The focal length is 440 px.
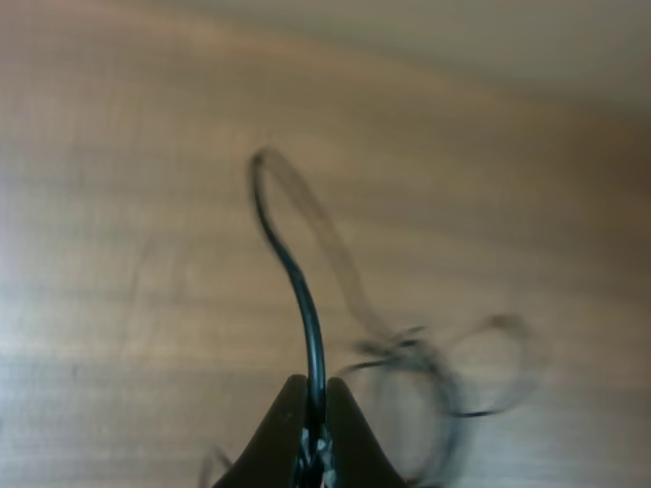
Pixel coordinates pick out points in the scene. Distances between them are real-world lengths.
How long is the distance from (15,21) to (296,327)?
0.407 meters

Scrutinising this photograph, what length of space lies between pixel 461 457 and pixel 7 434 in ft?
1.158

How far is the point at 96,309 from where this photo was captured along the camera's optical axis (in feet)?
1.135

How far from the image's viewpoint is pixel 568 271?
493mm

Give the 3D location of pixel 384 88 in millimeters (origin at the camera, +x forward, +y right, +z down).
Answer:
(523, 70, -184)

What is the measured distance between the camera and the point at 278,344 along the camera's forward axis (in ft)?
1.230

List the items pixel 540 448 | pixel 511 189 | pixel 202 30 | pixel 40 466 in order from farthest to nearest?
pixel 511 189 > pixel 202 30 > pixel 540 448 > pixel 40 466

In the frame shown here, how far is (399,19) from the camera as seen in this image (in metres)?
0.514

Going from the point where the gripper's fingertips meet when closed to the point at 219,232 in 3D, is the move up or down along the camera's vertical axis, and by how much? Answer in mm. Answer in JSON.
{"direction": "up", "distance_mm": 44}

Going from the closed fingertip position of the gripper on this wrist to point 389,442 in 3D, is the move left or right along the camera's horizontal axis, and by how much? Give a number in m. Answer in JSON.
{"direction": "right", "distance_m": 0.056}

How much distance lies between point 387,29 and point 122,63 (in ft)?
0.987

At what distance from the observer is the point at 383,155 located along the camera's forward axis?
19.05 inches

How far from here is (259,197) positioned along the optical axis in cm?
42.3

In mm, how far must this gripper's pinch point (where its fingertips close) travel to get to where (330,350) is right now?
295

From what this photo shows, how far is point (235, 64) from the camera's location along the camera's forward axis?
0.477 meters

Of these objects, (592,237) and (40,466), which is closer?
(40,466)

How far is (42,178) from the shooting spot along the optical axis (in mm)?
374

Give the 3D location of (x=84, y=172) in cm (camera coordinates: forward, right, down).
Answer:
(38.6, -21.4, -6.3)

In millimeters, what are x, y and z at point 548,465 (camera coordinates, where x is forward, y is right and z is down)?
(399, 204, 202)

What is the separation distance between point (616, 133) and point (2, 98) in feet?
2.403

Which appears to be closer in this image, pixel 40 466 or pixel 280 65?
pixel 40 466

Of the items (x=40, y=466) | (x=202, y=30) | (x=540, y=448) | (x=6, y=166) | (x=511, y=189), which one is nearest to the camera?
(x=40, y=466)

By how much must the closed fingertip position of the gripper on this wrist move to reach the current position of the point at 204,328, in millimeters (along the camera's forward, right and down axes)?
(268, -99, 36)

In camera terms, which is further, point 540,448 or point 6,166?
point 540,448

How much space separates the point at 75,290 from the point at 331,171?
25.9cm

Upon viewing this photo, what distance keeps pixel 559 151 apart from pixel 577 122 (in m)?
0.069

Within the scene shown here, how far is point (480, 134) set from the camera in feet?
1.762
